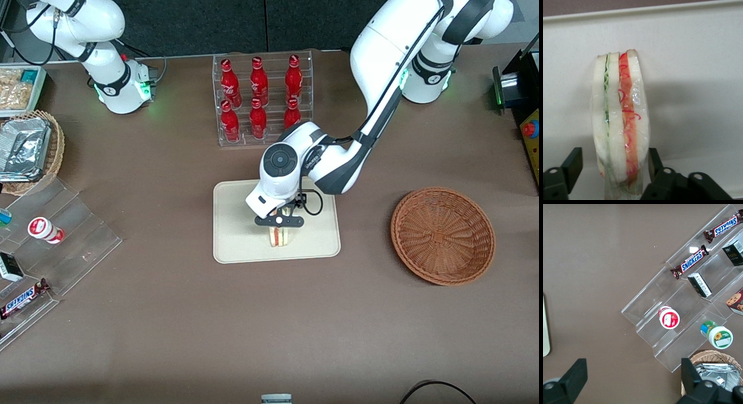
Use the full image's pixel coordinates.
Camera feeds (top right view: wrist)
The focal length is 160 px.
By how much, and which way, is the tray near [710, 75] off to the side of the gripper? right 11.4 centimetres
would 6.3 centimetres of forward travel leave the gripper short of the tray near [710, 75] no
